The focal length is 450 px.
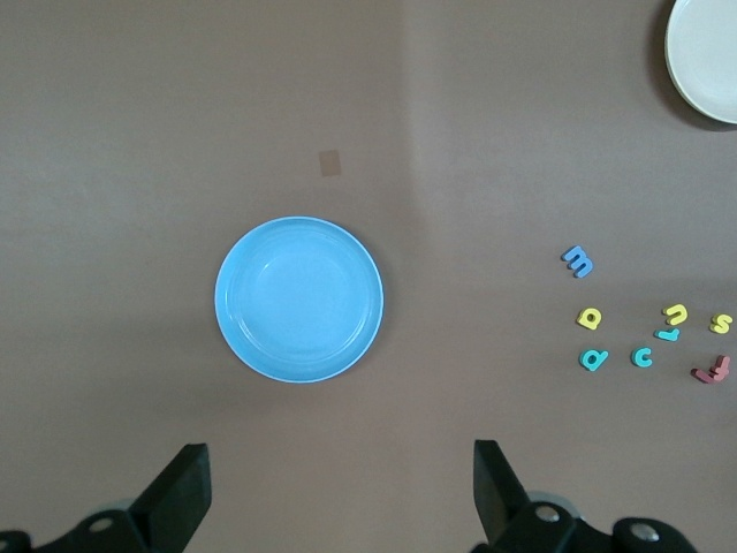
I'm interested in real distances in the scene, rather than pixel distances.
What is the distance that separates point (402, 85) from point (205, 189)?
0.267 metres

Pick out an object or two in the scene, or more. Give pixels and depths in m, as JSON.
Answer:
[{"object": "blue plate", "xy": [299, 300], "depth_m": 0.544}]

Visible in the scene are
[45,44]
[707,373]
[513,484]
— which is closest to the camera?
[513,484]

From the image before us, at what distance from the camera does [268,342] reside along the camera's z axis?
1.791 feet

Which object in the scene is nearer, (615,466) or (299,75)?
(299,75)

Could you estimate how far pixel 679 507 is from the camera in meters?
0.592

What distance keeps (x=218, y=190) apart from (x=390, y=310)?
25.5cm

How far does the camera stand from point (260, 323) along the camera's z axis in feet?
1.786

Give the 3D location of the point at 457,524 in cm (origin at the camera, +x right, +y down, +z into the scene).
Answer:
(11.3, 32.1, 58.4)

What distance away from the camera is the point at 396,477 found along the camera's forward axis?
1.887 feet

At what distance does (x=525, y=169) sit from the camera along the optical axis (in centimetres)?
54.4

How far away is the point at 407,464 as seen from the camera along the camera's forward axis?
1.884ft

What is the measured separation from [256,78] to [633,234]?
0.500 meters

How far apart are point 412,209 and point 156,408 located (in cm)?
40.6

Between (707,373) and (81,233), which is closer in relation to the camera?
(81,233)

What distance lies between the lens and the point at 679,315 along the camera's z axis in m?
0.560

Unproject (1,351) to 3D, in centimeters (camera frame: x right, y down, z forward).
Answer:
(-45.7, 8.7, 54.6)

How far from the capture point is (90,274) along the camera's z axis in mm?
540
